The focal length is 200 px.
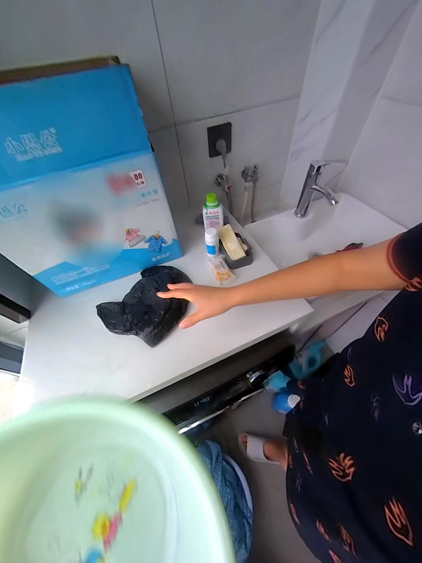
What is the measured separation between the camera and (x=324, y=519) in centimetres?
35.8

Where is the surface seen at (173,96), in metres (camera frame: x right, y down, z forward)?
(-0.145, -0.710, 0.761)

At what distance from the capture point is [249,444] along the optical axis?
973mm

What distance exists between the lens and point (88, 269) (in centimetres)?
54.6

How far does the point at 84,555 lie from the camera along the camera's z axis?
10.55 inches

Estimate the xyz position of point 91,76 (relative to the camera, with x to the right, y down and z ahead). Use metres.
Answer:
(-0.179, -0.307, 0.296)

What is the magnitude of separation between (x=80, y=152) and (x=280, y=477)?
1475 mm

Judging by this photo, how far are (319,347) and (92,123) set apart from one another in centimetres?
140.1

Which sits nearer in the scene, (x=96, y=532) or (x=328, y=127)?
(x=96, y=532)

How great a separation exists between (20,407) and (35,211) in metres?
0.452

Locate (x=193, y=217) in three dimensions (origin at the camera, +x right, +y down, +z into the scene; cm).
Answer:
(-7.7, -28.3, 87.1)

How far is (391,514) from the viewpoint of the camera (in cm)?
20.4

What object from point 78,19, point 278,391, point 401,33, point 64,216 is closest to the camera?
point 64,216

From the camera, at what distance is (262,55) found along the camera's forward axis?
0.483 meters

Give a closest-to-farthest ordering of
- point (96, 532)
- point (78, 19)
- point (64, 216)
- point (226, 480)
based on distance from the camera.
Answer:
point (96, 532)
point (64, 216)
point (78, 19)
point (226, 480)

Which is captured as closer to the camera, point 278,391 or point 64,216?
point 64,216

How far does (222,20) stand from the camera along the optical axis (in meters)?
0.367

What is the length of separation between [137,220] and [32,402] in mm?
518

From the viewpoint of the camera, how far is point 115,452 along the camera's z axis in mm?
318

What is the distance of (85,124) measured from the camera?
0.337 m

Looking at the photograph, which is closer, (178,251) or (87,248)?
(87,248)

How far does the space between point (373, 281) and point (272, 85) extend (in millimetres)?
722

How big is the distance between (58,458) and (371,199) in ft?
3.481
